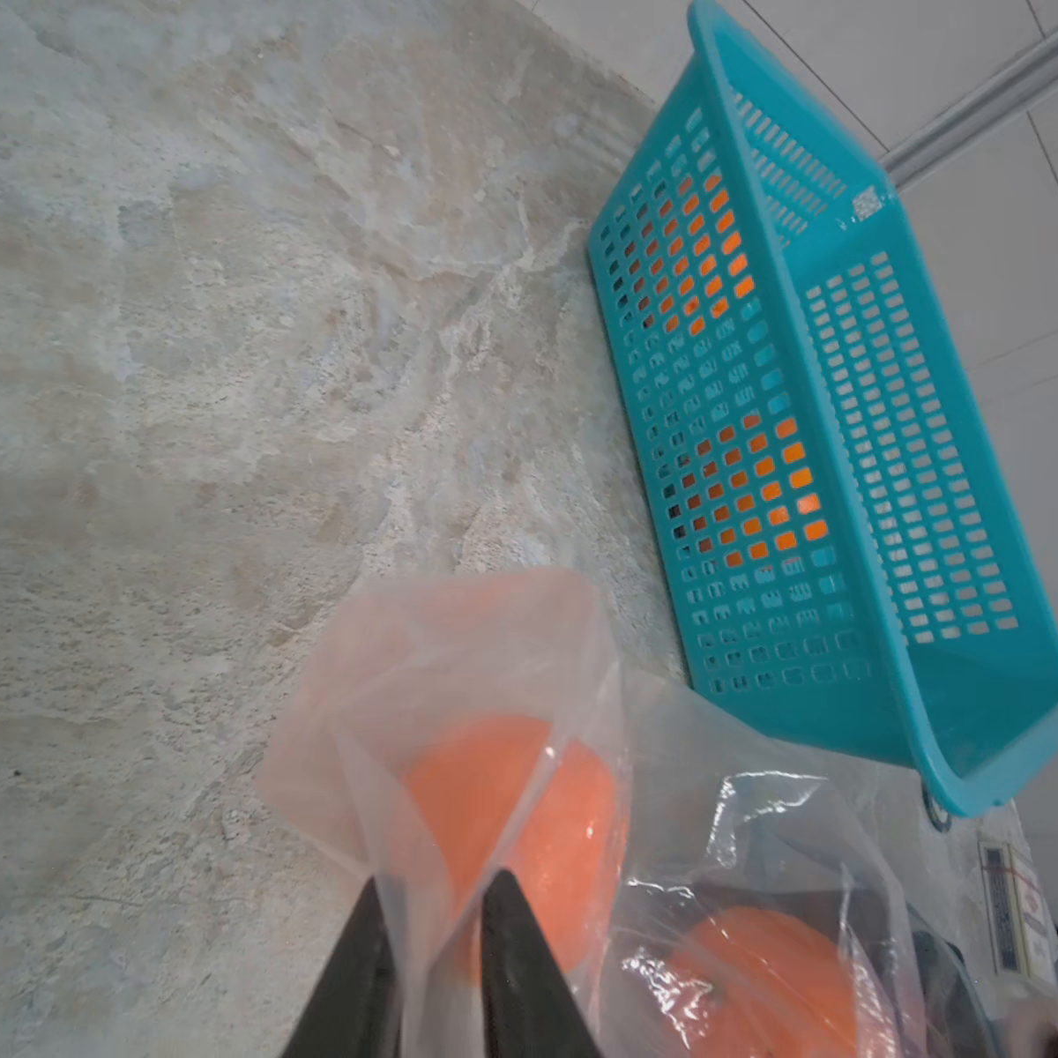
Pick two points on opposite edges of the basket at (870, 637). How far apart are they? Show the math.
Actual span: about 29.5 cm
Opposite edges: (671, 94), (915, 767)
Apparent span = sqrt((915 - 671)^2 + (767 - 94)^2) = 716 px
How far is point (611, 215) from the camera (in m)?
0.331
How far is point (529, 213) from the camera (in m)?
0.335
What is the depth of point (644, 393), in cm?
31.9
